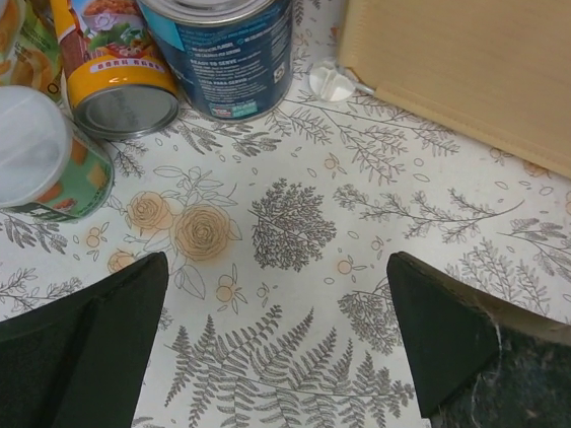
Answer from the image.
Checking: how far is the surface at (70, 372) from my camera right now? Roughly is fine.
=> Approx. 8 cm
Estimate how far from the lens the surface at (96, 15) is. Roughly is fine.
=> Approx. 23 cm
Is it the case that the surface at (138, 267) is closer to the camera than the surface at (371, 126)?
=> Yes
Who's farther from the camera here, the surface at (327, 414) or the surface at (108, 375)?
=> The surface at (327, 414)
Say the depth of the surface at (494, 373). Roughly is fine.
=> Approx. 8 cm
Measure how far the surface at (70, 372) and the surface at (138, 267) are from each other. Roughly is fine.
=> Approx. 5 cm
